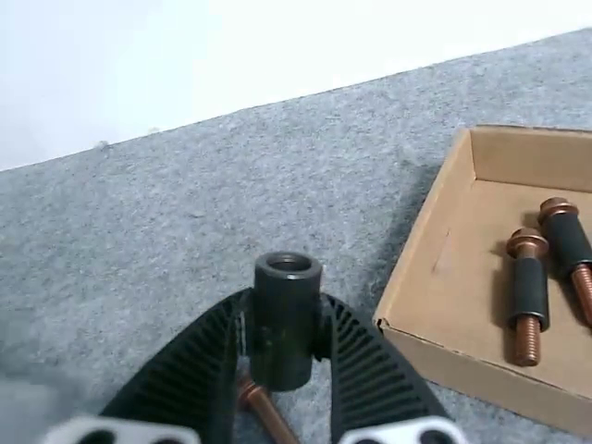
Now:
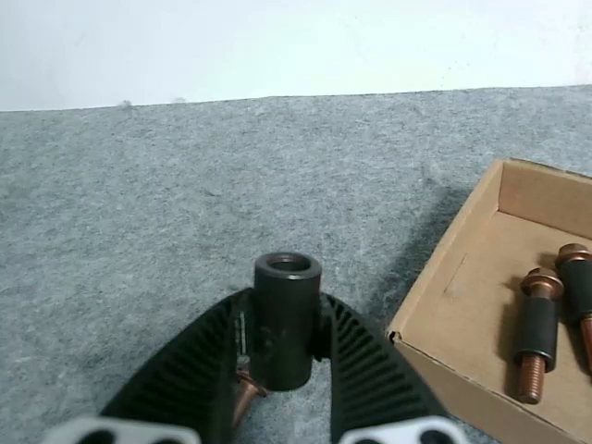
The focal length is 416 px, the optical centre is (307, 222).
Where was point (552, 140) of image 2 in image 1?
[522, 99]
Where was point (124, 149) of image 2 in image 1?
[107, 188]
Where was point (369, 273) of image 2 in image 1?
[357, 265]
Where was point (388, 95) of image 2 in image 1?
[354, 86]
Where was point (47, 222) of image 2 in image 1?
[42, 273]
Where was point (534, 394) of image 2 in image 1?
[532, 356]
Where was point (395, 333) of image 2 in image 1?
[381, 320]
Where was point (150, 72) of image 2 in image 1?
[120, 109]
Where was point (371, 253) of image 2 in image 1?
[357, 245]
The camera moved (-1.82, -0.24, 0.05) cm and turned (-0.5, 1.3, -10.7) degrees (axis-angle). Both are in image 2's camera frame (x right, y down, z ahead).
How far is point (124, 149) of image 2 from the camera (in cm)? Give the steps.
In image 1: (107, 188)
Lens distortion: small
Corrected for the turn = (107, 188) rotated by (0.5, -1.3, 10.7) degrees = (105, 146)
Shift in x = 105 − 124 = -19 px
Pixels from centre = 105 − 307 = -202 px
Depth = (focal length × move right − pixels from centre × move ahead) / shift = (416 × (-1.82) − (-202) × 0.05) / (-19) = (-757.12 − (-10.1)) / (-19) = -747.02 / (-19) = 39.3 cm
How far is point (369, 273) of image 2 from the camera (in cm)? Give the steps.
In image 1: (357, 265)
Lens distortion: small
Corrected for the turn = (357, 265) rotated by (0.5, -1.3, 10.7) degrees = (339, 269)
Shift in x = 339 − 369 = -30 px
Pixels from centre = 339 − 307 = 32 px
Depth = (focal length × move right − pixels from centre × move ahead) / shift = (416 × (-1.82) − 32 × 0.05) / (-30) = (-757.12 − 1.6) / (-30) = -758.72 / (-30) = 25.3 cm
